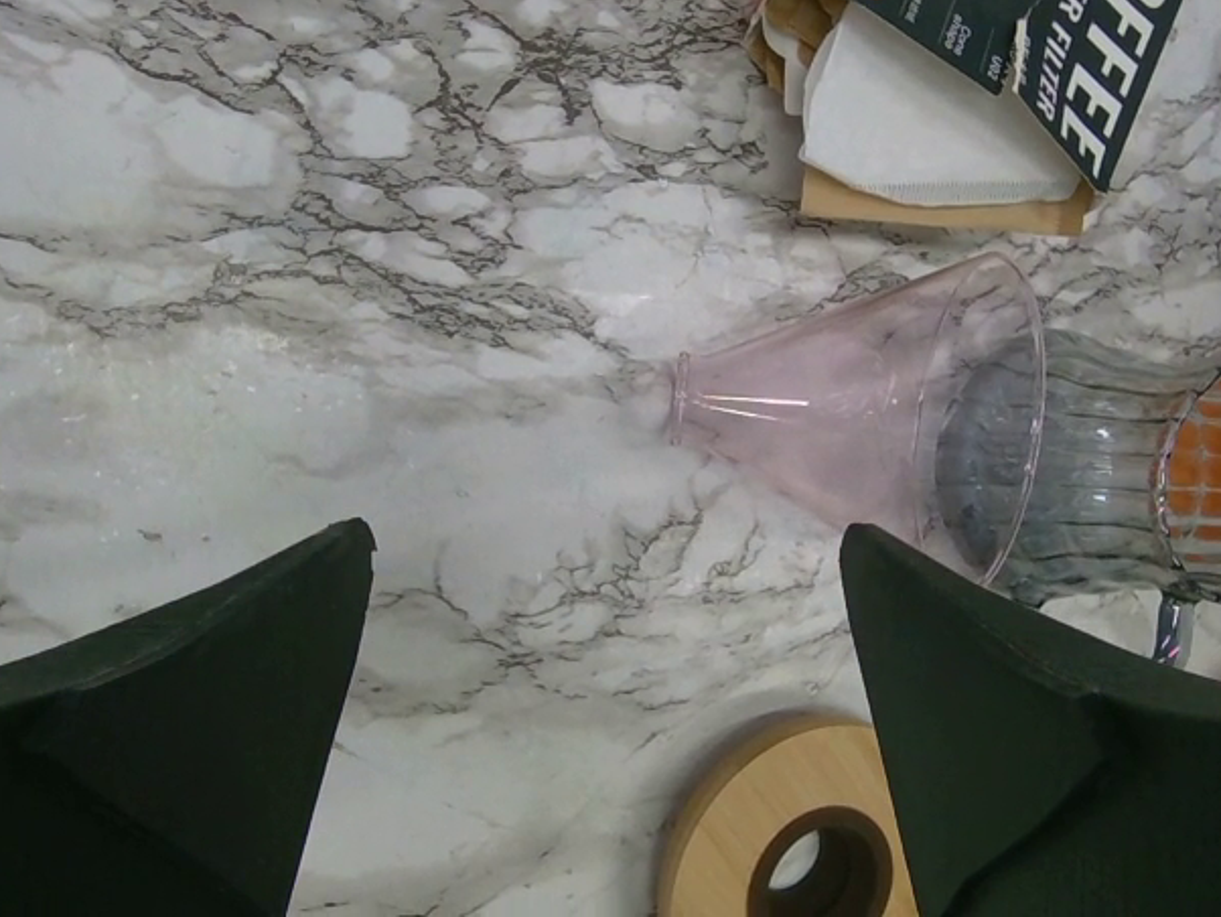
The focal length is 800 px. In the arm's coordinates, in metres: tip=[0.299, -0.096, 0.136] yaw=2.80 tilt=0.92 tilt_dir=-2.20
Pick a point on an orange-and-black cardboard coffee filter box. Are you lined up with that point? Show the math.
Orange-and-black cardboard coffee filter box: pixel (1065, 23)
Spot straight below the gripper: (491, 495)
Offset right in the image ≈ 0.186 m
Offset up in the image ≈ 0.161 m
Image right, in the arm's axes = (cos(yaw), sin(yaw)) = (cos(2.80), sin(2.80)) = (-0.942, 0.335)
Image up, in the arm's axes = (-sin(yaw), cos(yaw)) = (-0.335, -0.942)
Move = offset right × image right + offset up × image up = 0.186 × (-0.942, 0.335) + 0.161 × (-0.335, -0.942) = (-0.229, -0.089) m
Target = tip + move = (0.299, -0.096) + (-0.229, -0.089) = (0.070, -0.185) m
Length of the move = √((-0.229)² + (-0.089)²) = 0.246 m
Lined up (within 0.02 m)? 0.246 ≥ 0.02, so no
